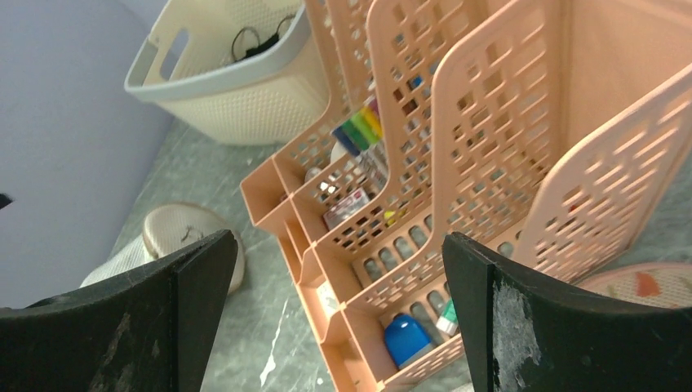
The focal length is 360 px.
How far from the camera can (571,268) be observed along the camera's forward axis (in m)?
0.27

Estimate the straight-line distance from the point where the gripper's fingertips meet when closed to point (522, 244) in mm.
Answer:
99

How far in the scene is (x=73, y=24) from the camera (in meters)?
0.71

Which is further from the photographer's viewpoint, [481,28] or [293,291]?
[293,291]

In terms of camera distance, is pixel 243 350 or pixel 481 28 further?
pixel 243 350

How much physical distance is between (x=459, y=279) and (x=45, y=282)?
850mm

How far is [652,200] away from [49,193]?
902 millimetres

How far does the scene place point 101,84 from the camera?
2.463 ft

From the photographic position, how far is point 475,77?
0.20 m

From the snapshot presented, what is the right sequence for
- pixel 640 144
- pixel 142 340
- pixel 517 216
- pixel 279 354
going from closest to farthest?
pixel 142 340
pixel 640 144
pixel 517 216
pixel 279 354

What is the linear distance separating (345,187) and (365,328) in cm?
18.8

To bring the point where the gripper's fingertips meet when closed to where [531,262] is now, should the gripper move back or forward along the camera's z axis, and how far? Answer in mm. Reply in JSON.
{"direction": "forward", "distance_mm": 61}

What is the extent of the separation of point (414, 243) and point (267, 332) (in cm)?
23.9

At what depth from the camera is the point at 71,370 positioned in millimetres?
62

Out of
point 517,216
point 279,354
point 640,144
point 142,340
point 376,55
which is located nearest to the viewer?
point 142,340

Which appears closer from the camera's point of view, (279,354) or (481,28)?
(481,28)

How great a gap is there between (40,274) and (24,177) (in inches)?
7.33

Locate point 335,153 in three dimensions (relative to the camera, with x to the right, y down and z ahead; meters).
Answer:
(-0.025, -0.061, 0.524)

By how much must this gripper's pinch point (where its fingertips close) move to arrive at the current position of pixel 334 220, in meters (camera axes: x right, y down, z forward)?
(-0.019, 0.018, 0.336)

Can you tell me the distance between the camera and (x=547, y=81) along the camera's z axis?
0.741ft

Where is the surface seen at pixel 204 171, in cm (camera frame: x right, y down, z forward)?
(-29.8, -4.5, 71.0)

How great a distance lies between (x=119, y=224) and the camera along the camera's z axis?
0.79 metres

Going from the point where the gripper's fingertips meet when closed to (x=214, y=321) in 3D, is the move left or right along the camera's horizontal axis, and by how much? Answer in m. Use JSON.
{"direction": "left", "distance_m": 0.044}

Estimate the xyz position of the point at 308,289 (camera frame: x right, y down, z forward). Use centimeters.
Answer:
(-5.5, 12.0, 44.6)

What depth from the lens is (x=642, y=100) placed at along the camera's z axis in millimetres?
125

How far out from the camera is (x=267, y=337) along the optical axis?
0.48 metres

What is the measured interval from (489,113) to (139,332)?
0.22 meters
